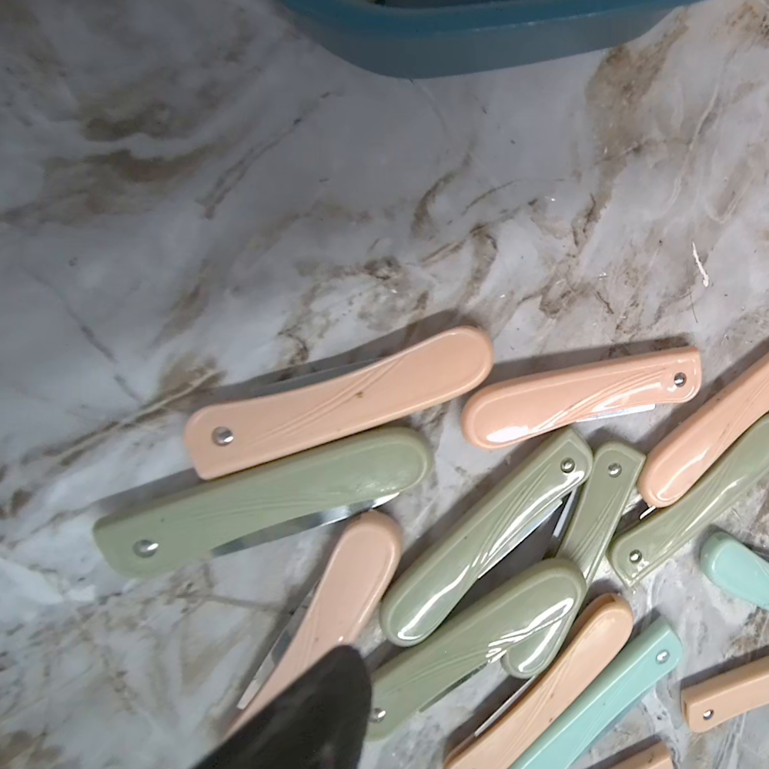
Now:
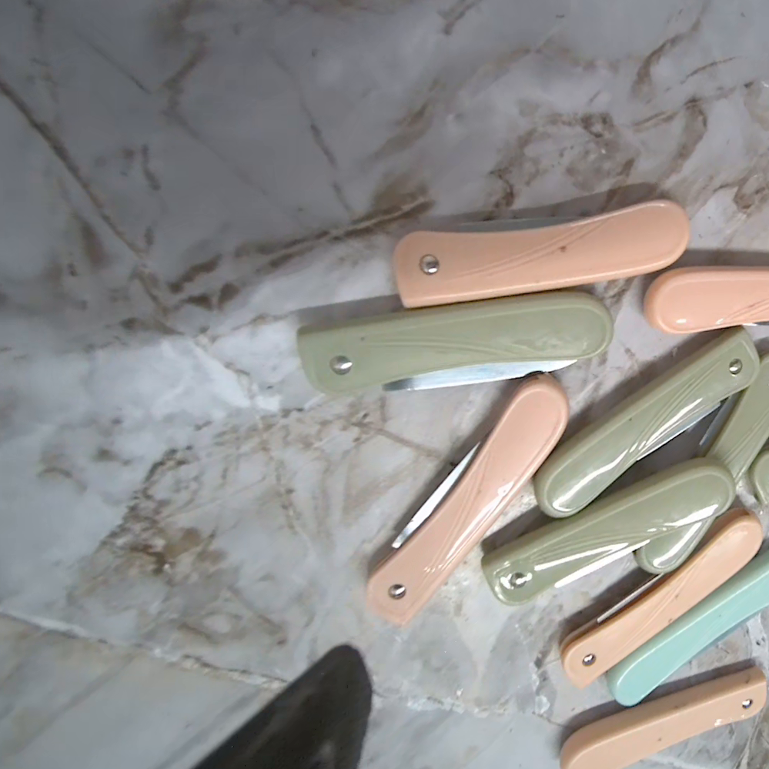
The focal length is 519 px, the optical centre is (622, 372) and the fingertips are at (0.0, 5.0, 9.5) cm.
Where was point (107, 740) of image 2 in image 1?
out of view
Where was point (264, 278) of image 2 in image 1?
[57, 477]
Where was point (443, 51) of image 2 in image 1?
[208, 234]
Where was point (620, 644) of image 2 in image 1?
[502, 754]
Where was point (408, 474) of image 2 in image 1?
[246, 632]
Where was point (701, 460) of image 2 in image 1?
[549, 561]
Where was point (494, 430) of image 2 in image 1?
[323, 576]
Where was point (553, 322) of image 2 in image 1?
[363, 464]
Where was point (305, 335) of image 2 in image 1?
[101, 528]
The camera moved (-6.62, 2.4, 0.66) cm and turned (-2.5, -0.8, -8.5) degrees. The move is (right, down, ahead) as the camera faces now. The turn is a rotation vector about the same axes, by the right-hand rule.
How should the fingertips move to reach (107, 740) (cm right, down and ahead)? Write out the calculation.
Same point in image 1: out of view, so can't triangulate
Depth ≈ 17.3 cm
Right of the camera ≈ -17.2 cm
Down from the camera ≈ 11.5 cm
From the fingertips = (right, down, depth) - fingertips = (-17.2, 11.5, 17.3) - (0.0, 5.0, 9.5) = (-17.2, 6.5, 7.8) cm
Would closing now pinch that exact spot? no
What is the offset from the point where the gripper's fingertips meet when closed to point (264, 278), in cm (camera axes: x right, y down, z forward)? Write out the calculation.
Same point in image 1: (57, 477)
Lens distortion: small
Without the rotation = (57, 477) rotated by (2.5, 0.8, 8.5) degrees = (68, 370)
Shift in x = 68 - 264 = -196 px
Pixels from centre = 68 - 622 = -554 px
Depth = (focal length × move right - pixels from centre × move ahead) / shift = (519 × (-6.62) - (-554) × 0.66) / (-196) = (-3435.78 - (-365.64)) / (-196) = -3070.14 / (-196) = 15.7 cm
Right of the camera = (x - centre x) × depth / focal length = (264 - 622) × 15.7 / 519 = -10.8 cm
Down from the camera = (y - centre y) × depth / focal length = (278 - 372) × 15.7 / 519 = -2.8 cm
From the fingertips = (right, down, depth) - fingertips = (-10.8, -2.8, 15.7) - (0.0, 5.0, 9.5) = (-10.8, -7.8, 6.2) cm
Would closing now pinch that exact spot? no
